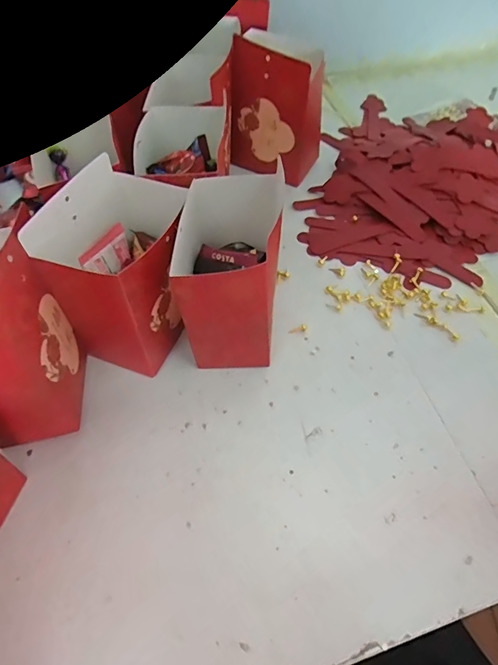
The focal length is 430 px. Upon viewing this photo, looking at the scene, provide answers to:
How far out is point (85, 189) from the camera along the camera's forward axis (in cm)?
32.5

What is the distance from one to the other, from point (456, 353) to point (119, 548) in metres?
0.329

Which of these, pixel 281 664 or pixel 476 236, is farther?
pixel 476 236

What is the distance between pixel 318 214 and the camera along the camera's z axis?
50.9 centimetres

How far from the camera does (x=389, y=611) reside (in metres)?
0.288

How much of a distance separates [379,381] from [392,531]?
12.3 centimetres

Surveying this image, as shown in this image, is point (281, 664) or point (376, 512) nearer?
point (281, 664)

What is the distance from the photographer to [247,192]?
1.166 ft

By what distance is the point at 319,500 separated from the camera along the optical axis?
32.8 cm

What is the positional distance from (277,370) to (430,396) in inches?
5.33

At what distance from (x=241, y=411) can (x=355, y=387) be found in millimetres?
103

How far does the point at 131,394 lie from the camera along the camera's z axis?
37.6 cm

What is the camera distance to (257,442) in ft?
1.156

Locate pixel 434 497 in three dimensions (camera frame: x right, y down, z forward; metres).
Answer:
(0.141, 0.125, 0.327)

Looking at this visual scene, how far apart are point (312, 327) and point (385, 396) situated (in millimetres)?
93

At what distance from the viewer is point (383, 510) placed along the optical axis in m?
0.324

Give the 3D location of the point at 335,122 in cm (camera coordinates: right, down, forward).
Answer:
(12.5, -30.3, 62.3)

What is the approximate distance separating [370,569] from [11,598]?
24.6cm

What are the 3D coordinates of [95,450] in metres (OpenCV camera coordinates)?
(-0.125, 0.096, 0.350)

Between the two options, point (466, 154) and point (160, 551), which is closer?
point (160, 551)

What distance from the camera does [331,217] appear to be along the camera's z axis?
0.504 meters

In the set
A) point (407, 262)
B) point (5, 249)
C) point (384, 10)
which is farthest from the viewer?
point (384, 10)

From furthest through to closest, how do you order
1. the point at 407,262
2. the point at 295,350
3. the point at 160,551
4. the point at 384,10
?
the point at 384,10
the point at 407,262
the point at 295,350
the point at 160,551
